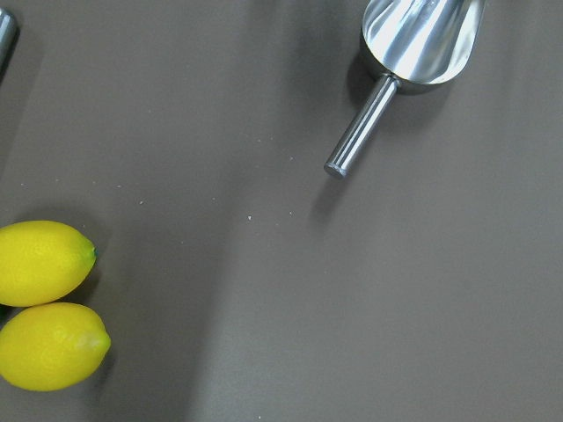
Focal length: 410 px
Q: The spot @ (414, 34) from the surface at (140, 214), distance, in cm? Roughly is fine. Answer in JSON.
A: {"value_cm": 29}
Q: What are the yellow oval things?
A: Lemons
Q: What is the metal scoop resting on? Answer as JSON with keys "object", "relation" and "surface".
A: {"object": "metal scoop", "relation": "on", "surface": "grey table"}
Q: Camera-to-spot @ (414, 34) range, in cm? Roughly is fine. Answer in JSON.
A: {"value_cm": 35}
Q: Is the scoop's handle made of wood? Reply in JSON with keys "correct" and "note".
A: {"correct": false, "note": "The scoop's handle is shiny metal, not wood."}
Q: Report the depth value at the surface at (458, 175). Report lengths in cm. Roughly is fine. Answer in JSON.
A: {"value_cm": 38}
